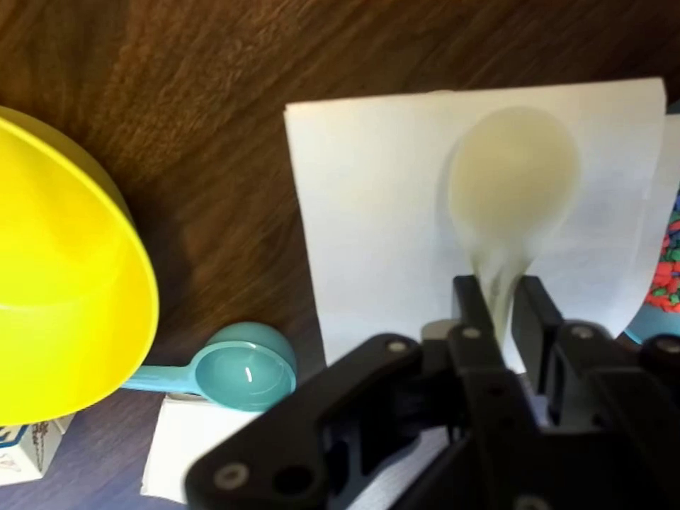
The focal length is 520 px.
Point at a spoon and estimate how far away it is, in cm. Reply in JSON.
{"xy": [514, 165], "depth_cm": 16.2}
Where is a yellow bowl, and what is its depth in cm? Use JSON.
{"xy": [48, 273], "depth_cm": 28.8}
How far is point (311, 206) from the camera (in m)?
0.17
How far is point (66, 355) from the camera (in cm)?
27.9
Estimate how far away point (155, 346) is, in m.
0.33
